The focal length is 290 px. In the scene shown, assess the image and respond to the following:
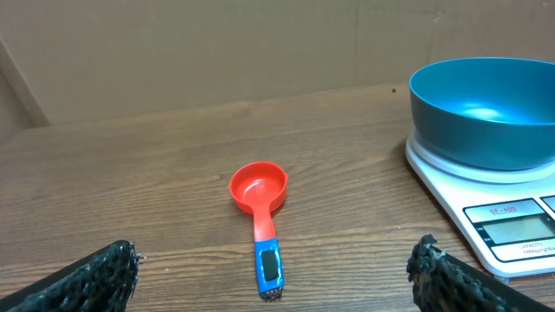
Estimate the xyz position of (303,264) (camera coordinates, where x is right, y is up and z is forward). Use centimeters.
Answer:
(2.4, -9.9, 26.3)

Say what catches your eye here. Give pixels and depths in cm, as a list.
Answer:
- blue bowl [486,111]: 35.6 cm
- white scale [499,228]: 24.7 cm
- brown cardboard wall [215,48]: 53.9 cm
- blue handle [269,265]: 24.7 cm

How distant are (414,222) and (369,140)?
0.520 ft

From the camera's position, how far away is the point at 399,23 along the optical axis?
0.527 metres

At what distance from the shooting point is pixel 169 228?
12.61 inches

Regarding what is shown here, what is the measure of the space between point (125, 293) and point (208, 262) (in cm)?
19.6

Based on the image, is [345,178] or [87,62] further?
[87,62]

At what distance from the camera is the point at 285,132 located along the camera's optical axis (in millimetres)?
468

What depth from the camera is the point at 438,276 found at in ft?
0.269

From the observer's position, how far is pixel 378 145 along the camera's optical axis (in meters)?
0.404

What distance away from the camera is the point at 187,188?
14.86 inches

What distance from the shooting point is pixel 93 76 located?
0.559 metres

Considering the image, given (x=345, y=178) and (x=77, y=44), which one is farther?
(x=77, y=44)

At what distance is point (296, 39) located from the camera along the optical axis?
53.6 centimetres

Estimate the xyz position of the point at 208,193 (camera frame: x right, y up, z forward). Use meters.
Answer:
(-0.087, -0.047, 0.364)

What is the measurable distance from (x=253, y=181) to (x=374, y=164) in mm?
157

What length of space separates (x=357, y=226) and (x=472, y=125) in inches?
5.44

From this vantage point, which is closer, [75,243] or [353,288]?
[353,288]
